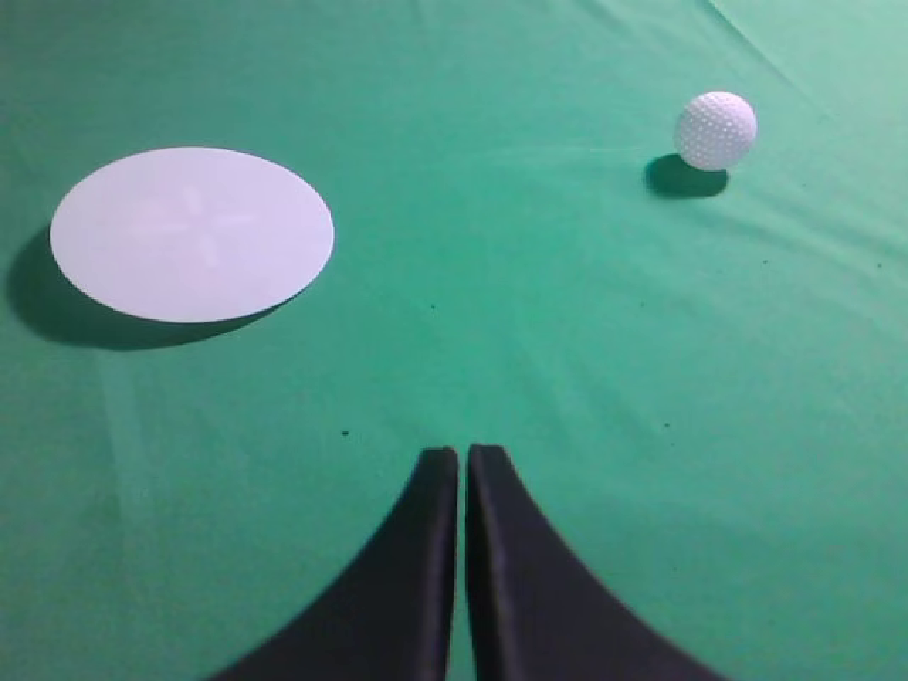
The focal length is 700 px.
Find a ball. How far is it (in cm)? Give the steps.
Pixel: (717, 126)
Edge pixels: (715, 92), (715, 170)
Size in the image = 170 - 92 = 78 px
Real size ≈ 3.8 cm
Depth = focal length * real size / size in the image = 700 * 3.8 / 78 = 34.1 cm
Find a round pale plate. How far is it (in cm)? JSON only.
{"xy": [187, 234], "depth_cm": 31.4}
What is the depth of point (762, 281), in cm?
31.7
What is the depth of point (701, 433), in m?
0.257
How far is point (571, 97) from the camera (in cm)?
43.2
